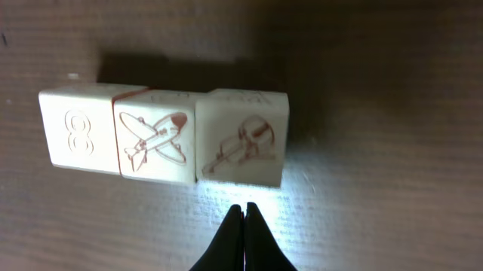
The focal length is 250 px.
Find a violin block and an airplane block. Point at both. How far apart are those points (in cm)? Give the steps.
Violin block: at (242, 116), depth ≈ 7.8 cm
Airplane block: at (155, 114), depth ≈ 8.3 cm
Offset in the image plane ≈ 3.0 cm
Depth offset = 8.3 − 7.8 = 0.5 cm
Distance = √(offset in the image plane² + depth offset²) = √(3.0² + 0.5²) = 3.0 cm
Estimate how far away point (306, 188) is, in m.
0.115
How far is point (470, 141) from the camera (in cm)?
9.7
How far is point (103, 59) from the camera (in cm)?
11.3
